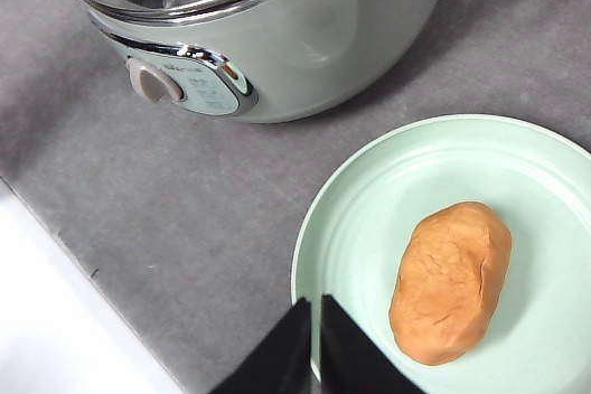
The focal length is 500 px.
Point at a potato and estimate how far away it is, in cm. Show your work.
Location: (450, 281)
Edges: (422, 364), (476, 201)
Apparent size = √((476 − 422)² + (364 − 201)²) = 172 px
Physical size ≈ 9.3 cm
Depth = focal length × physical size / apparent size = 500 × 9.3 / 172 = 27.0 cm
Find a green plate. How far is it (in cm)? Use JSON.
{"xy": [573, 172], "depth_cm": 29.5}
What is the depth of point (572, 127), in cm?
32.0
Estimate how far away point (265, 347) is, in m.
0.097
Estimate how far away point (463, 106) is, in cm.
34.8
